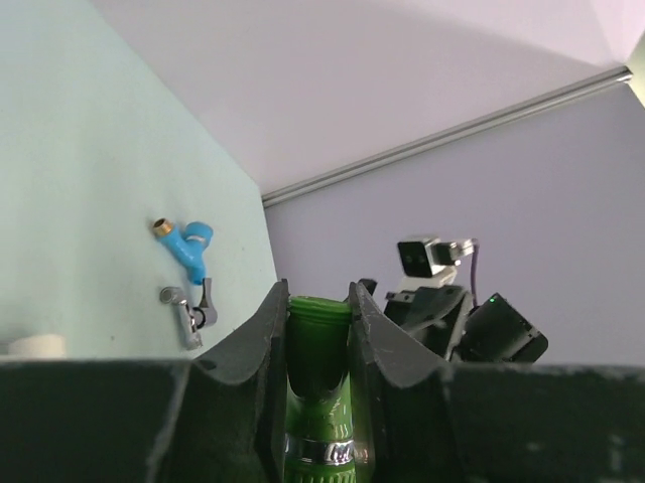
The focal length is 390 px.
[request] What's the camera depth reading for the spot at [369, 317]?
[A] 0.217 metres [B] 0.114 metres
[reply] [B] 0.114 metres
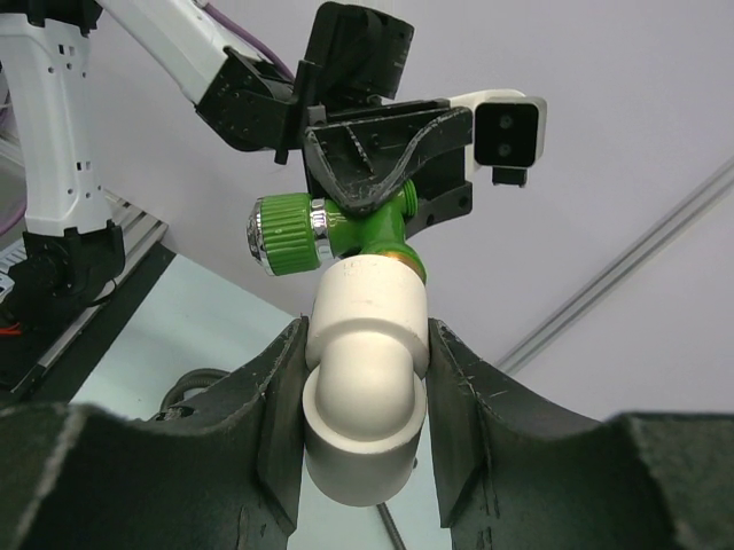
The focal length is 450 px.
[request] What's the camera depth reading for the spot at [356, 313]?
[A] 0.125 metres [B] 0.262 metres [C] 0.547 metres
[reply] [A] 0.125 metres
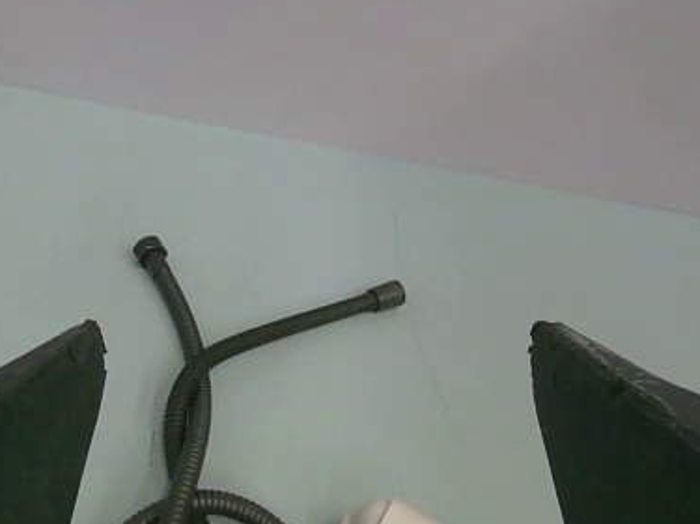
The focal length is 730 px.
[request] What's the camera depth reading for the spot at [644, 213]?
[A] 2.694 metres [B] 0.809 metres [C] 0.443 metres [D] 1.476 metres
[reply] [B] 0.809 metres
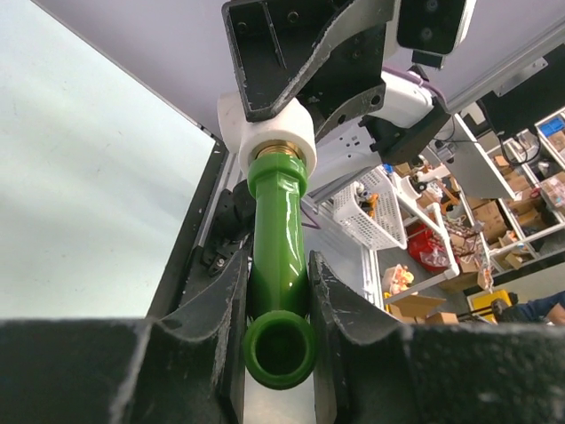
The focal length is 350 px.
[request] What's the camera depth reading for the spot at [102, 388]?
[A] 0.013 metres [B] 0.031 metres [C] 0.047 metres [D] 0.020 metres
[reply] [B] 0.031 metres
